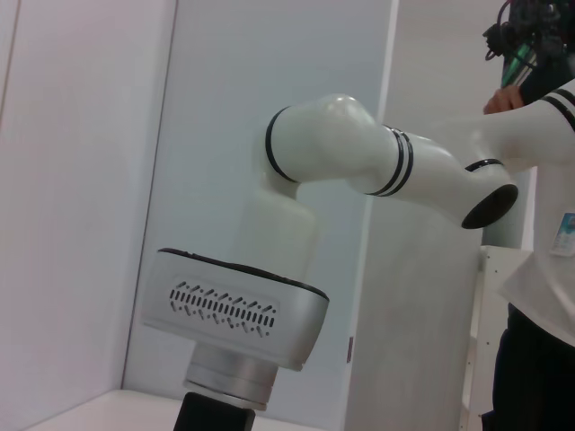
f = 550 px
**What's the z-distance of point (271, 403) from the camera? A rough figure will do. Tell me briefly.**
Approximately 912 millimeters.

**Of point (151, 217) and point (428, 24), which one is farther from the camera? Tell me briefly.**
Looks like point (428, 24).

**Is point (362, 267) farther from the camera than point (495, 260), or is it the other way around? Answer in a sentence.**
Point (495, 260) is the more distant one.

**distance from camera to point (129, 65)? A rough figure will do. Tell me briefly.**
Depth: 876 millimeters.

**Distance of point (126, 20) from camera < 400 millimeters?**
No.

